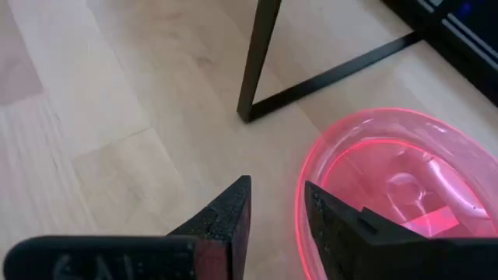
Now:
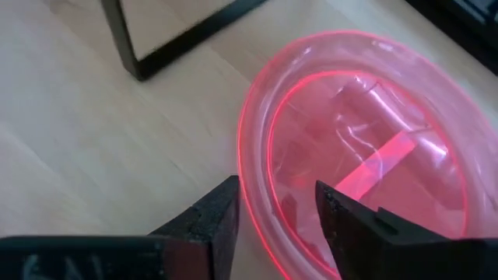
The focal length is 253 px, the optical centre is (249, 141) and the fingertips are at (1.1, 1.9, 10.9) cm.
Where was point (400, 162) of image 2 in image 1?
[443, 232]
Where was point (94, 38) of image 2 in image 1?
[221, 87]
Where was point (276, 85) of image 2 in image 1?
[337, 143]
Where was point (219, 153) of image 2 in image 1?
[286, 187]
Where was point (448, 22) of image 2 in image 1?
out of view
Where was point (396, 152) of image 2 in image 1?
[440, 222]
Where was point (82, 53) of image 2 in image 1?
[211, 96]
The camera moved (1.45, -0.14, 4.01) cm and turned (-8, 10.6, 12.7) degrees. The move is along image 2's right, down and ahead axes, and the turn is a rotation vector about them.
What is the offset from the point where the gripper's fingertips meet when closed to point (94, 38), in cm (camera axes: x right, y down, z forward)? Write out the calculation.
Match in image 1: (221, 87)
Lens distortion: small
With the camera's turn undone = (221, 87) rotated by (8, -10.6, -12.7) degrees = (154, 59)
Parallax in x = 154 - 94 = 60 px
Pixels from centre = 154 - 249 = -95 px
Depth = (focal length * move right - pixels from centre * move ahead) / parallax = (253 * 1.45 - (-95) * 4.01) / 60 = (366.85 - (-380.95)) / 60 = 747.8 / 60 = 12.5 cm
Right of the camera: about -7.8 cm
Down from the camera: about -5.2 cm
From the fingertips = (right, down, depth) - fingertips = (-7.8, -5.2, 12.5) - (1.1, 1.9, 10.9) = (-8.9, -7.1, 1.6) cm
Between the fingers? no
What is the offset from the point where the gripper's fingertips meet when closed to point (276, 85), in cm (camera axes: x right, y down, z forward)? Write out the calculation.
Match in image 1: (337, 143)
Lens distortion: small
With the camera's turn undone = (337, 143) rotated by (8, -10.6, -12.7) degrees = (283, 95)
Parallax in y = 95 - 85 = 10 px
Pixels from centre = 95 - 141 = -46 px
Depth = (focal length * move down - pixels from centre * move ahead) / parallax = (253 * (-0.14) - (-46) * 4.01) / 10 = (-35.42 - (-184.46)) / 10 = 149.04 / 10 = 14.9 cm
Right of the camera = (x - centre x) * depth / focal length = (276 - 249) * 14.9 / 253 = 1.6 cm
Down from the camera = (y - centre y) * depth / focal length = (85 - 141) * 14.9 / 253 = -3.3 cm
From the fingertips = (right, down, depth) - fingertips = (1.6, -3.3, 14.9) - (1.1, 1.9, 10.9) = (0.5, -5.2, 4.0) cm
Between the fingers? no
